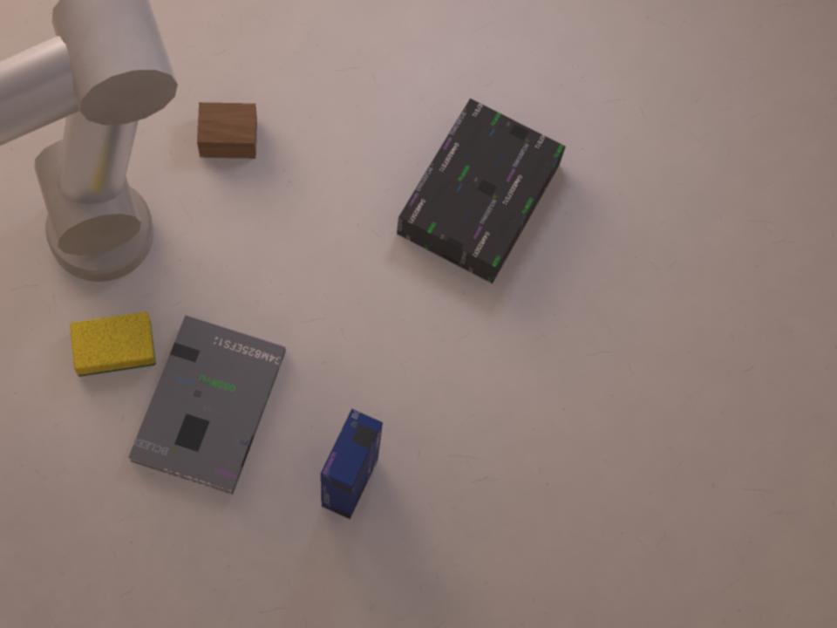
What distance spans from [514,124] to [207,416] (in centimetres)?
58.6

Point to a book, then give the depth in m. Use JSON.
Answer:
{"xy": [207, 405], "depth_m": 1.871}

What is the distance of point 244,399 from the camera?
187.6 centimetres

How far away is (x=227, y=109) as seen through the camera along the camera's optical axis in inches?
78.36

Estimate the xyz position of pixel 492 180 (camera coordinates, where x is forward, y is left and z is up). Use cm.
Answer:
(196.3, -10.1, 18.2)

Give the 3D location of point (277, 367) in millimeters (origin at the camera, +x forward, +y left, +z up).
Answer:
(1895, 187, -71)

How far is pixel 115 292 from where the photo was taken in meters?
1.937

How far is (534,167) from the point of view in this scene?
77.69 inches

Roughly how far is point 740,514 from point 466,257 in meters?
0.497

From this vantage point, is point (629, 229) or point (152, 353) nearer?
point (152, 353)

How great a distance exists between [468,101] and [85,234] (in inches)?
22.16

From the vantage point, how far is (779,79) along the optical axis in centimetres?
211.4

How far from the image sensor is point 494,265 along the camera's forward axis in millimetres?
1919

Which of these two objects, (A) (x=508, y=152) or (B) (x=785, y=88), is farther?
(B) (x=785, y=88)

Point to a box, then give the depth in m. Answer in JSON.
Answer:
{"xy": [480, 190], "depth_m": 1.956}

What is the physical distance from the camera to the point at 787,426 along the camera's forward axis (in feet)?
6.321

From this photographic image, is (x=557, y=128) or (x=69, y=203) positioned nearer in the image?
(x=69, y=203)

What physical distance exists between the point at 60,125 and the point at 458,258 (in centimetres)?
59.5

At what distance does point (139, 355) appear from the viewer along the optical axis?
73.87 inches
